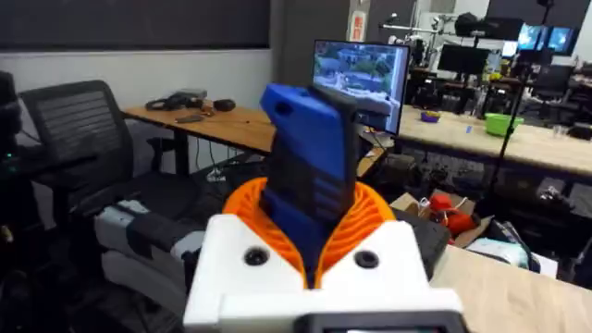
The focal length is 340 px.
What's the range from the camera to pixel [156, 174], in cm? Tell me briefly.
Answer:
From where the picture was taken, pixel [156, 174] is about 190.0 centimetres away.
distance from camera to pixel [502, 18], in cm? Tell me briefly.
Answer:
Measured from the camera, pixel [502, 18] is 593.2 centimetres away.
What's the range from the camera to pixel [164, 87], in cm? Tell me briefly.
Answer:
The distance between the lens and pixel [164, 87] is 229.7 centimetres.
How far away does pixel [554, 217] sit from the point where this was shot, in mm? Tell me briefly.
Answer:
The z-distance from the camera to pixel [554, 217] is 1860 millimetres.
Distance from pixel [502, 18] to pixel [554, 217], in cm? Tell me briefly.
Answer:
Measured in 3D, the distance from pixel [554, 217] to pixel [502, 18] is 541.1 centimetres.
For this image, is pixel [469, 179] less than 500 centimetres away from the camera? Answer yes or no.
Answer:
Yes
